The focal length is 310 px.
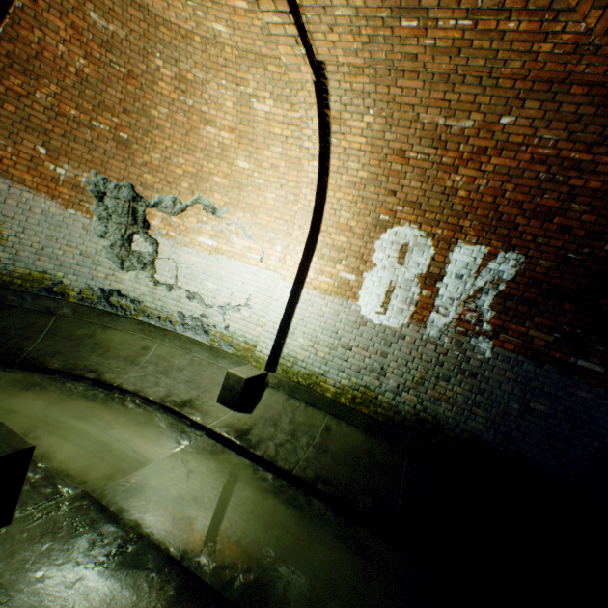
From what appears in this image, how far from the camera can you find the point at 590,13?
219cm

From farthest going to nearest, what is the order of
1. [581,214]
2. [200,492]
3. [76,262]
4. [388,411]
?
[76,262], [388,411], [581,214], [200,492]

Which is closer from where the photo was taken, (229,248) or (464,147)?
(464,147)

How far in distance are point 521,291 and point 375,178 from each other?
2579 millimetres

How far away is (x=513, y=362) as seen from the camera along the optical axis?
429 cm

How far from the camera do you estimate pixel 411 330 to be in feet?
15.5

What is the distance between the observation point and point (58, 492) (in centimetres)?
237

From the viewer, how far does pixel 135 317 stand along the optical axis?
5773 millimetres

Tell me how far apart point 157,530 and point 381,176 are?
15.6 ft

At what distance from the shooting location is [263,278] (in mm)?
5544

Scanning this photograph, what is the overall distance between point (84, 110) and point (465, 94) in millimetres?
5403

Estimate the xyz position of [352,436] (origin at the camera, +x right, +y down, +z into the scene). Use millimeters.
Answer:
(726, 1978, 4596)

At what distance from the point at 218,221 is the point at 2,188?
125 inches

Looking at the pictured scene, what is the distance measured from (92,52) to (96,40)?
208 millimetres

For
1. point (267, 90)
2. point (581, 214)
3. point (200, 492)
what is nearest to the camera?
point (200, 492)

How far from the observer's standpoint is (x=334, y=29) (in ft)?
9.95

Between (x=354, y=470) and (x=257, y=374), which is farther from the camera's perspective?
(x=257, y=374)

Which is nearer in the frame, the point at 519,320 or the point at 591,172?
the point at 591,172

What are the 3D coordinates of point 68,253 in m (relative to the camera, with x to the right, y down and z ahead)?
(-4.06, -0.87, 5.33)

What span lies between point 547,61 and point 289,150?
3211mm

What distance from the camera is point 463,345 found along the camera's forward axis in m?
4.50

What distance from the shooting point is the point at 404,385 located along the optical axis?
4.73 metres

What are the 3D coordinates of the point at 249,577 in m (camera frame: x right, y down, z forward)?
(-0.42, 2.09, 2.37)
